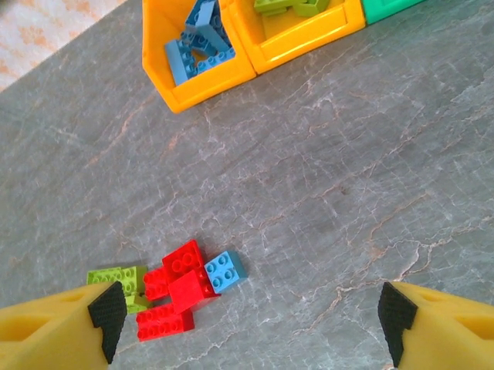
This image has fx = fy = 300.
- Would a small rightward step of the gripper, as seen by the wrist camera, shrink its side-to-side gap to the red lego near (160, 321)?
= no
- Which sideways error, left or right from the camera's view, does the red lego near (160, 321) have when the gripper is the reference?
= left
